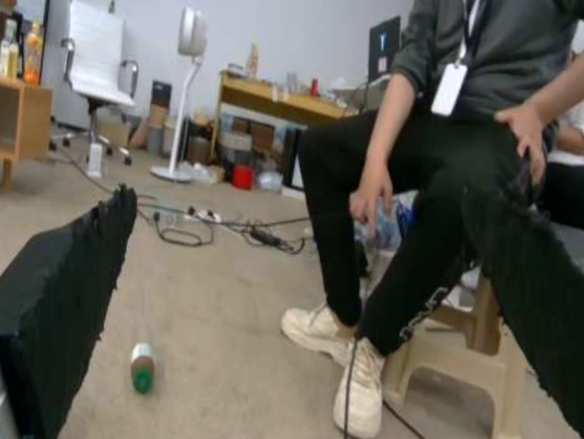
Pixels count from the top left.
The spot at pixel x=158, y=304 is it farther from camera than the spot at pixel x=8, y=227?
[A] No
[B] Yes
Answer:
[A] No
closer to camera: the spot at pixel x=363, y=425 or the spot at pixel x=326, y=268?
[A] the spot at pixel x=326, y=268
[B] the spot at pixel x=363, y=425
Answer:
[B] the spot at pixel x=363, y=425
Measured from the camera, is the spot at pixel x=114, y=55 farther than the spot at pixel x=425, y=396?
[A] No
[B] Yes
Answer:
[B] Yes
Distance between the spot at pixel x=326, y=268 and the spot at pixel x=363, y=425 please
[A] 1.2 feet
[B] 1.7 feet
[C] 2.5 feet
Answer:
[A] 1.2 feet
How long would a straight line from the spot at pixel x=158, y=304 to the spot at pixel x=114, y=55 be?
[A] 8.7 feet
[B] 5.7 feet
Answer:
[A] 8.7 feet
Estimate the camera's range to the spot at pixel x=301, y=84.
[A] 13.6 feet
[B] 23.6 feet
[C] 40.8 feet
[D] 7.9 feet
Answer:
[A] 13.6 feet
